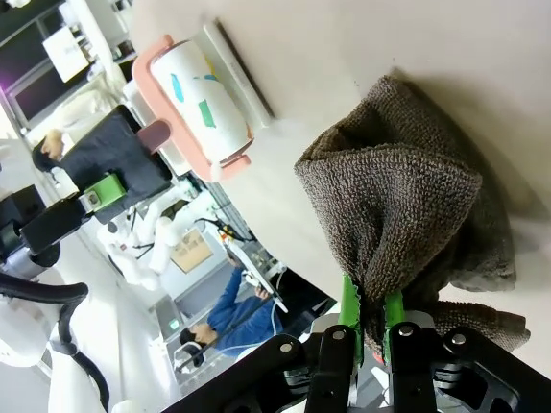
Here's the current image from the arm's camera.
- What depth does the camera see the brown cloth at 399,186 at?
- It's 119 mm away.
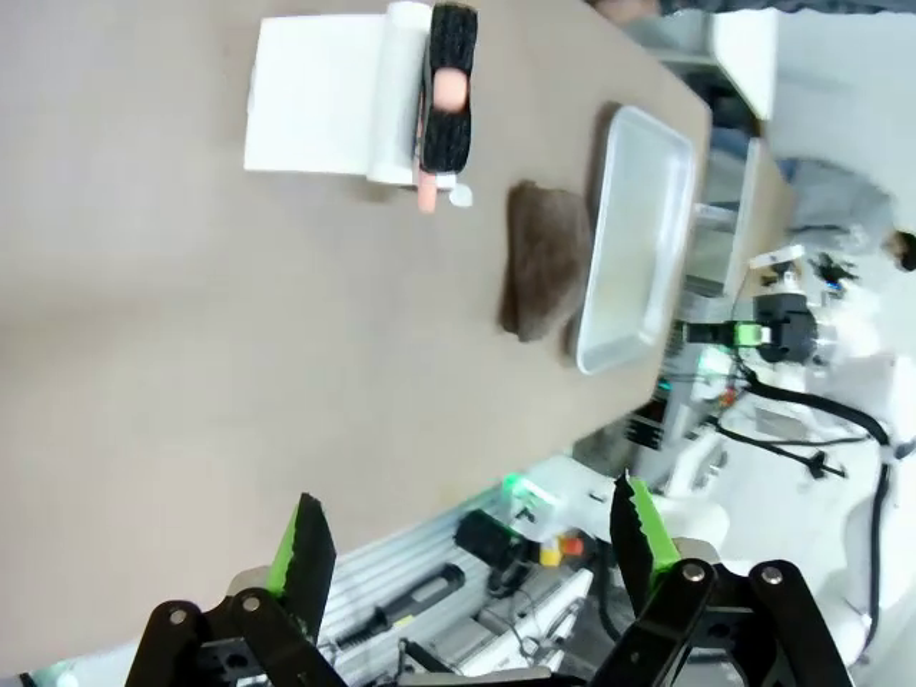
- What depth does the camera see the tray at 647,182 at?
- It's 713 mm away.
